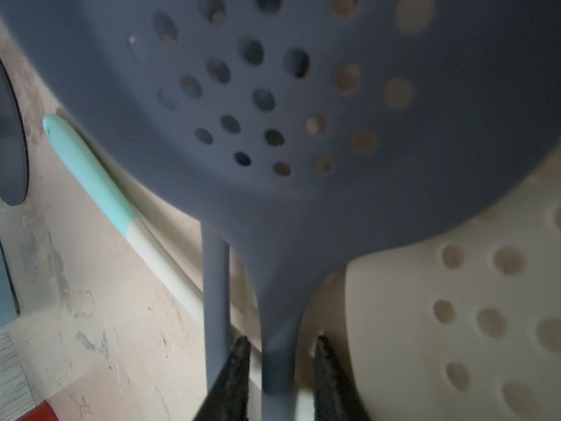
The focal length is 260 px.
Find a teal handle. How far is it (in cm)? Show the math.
Location: (73, 151)
Opposite edges: (77, 181), (100, 163)
Apparent span = √((100 - 77)² + (181 - 163)²) = 29 px
Actual span ≈ 1.7 cm
Distance from the camera = focal length × actual span / apparent span = 260 × 1.7 / 29 = 15.2 cm
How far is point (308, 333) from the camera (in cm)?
9.6
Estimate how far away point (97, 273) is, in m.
0.196
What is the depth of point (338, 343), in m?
0.091
